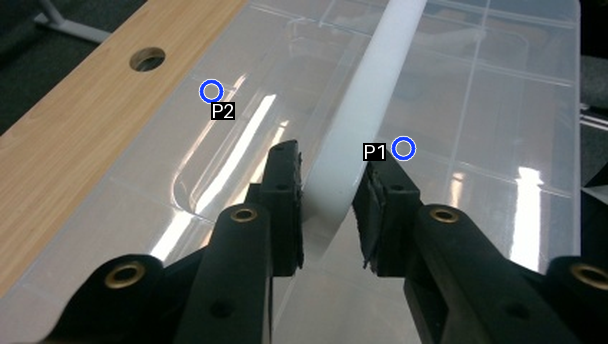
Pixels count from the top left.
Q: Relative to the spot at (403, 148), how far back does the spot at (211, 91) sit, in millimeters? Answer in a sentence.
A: Seen from the camera, the spot at (211, 91) lies further off than the spot at (403, 148) by about 59mm.
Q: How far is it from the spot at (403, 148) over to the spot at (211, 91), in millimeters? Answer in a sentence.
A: A straight line from the spot at (403, 148) to the spot at (211, 91) would be 245mm long.
